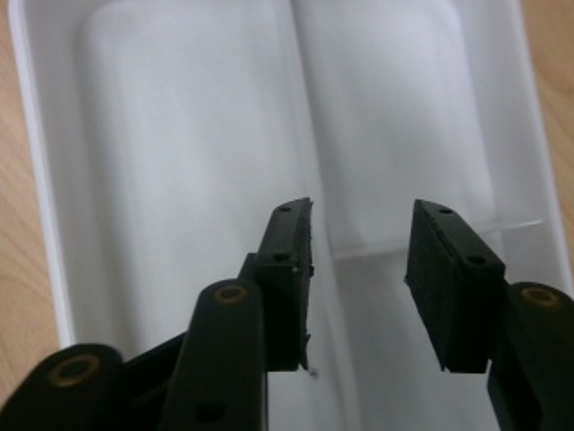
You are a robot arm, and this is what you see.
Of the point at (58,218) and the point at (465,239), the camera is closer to the point at (465,239).
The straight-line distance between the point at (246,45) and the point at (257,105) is 0.02 meters.
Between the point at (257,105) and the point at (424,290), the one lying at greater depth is the point at (257,105).
